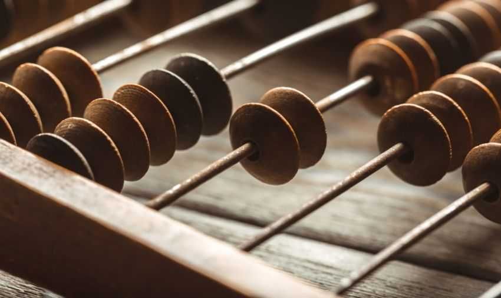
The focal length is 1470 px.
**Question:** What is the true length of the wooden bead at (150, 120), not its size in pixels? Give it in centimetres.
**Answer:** 2.9 cm

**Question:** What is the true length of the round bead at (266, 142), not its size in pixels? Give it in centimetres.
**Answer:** 3.0 cm

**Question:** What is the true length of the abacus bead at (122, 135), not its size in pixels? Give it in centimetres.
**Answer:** 2.9 cm

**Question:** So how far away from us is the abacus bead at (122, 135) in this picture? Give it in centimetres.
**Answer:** 48.4 cm

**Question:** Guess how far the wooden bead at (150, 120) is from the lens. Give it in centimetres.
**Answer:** 49.5 cm

